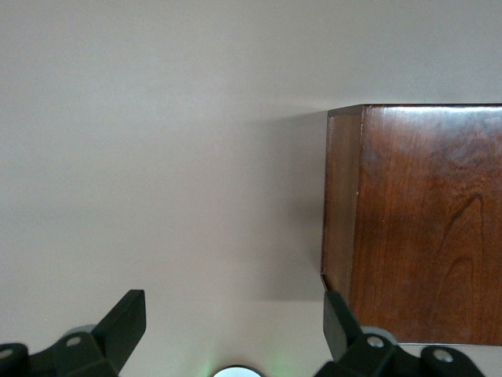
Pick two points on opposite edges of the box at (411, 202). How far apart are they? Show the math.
Physical size ~ 34.1 cm
Opposite edges: (411, 104), (411, 342)
Apparent size = 342 - 104 = 238 px
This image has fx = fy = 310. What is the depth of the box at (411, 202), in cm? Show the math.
Distance from the camera = focal length * physical size / apparent size = 310 * 34.1 / 238 = 44.4 cm
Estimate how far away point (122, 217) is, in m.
0.645
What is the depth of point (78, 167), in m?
0.625
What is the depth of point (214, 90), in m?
0.584
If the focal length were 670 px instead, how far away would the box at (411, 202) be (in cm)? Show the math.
Distance from the camera = focal length * physical size / apparent size = 670 * 34.1 / 238 = 96.0 cm
